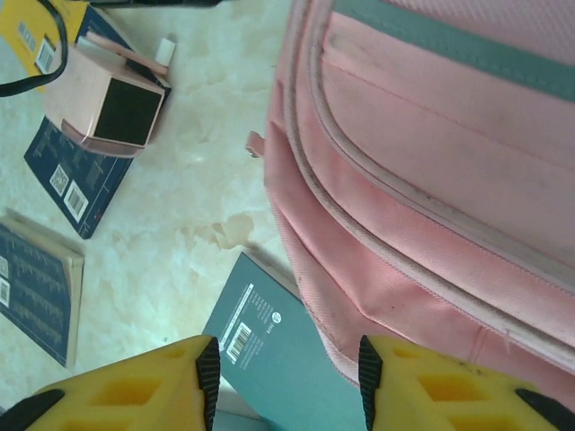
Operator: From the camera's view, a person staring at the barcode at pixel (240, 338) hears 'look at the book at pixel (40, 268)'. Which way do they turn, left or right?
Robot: left
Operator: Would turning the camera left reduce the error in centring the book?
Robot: yes
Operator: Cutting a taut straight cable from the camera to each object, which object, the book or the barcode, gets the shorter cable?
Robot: the barcode
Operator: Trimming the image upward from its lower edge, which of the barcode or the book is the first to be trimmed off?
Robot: the barcode
